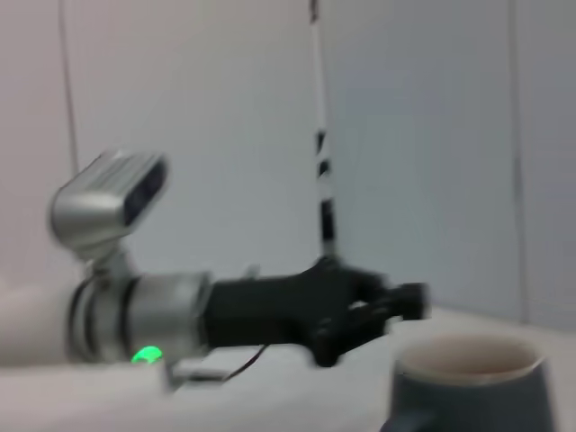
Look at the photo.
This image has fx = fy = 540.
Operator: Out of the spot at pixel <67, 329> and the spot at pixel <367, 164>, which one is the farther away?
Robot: The spot at pixel <367, 164> sits farther back.
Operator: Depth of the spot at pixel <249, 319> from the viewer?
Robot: Depth: 35.1 cm.
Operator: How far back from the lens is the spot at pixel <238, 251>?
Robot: Its depth is about 89.0 cm.
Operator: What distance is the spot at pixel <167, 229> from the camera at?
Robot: Depth: 82.8 cm.
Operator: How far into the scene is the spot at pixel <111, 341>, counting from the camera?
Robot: Looks like 35.0 cm.
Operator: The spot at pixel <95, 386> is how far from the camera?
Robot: Close to 58.1 cm.
